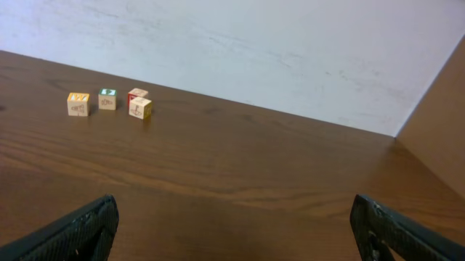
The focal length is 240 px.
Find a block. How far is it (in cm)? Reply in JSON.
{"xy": [107, 93], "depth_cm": 43.6}
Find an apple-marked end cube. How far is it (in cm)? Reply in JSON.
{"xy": [139, 104], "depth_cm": 44.1}
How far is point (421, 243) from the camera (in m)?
0.06
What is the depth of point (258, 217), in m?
0.32
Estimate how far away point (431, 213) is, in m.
0.41
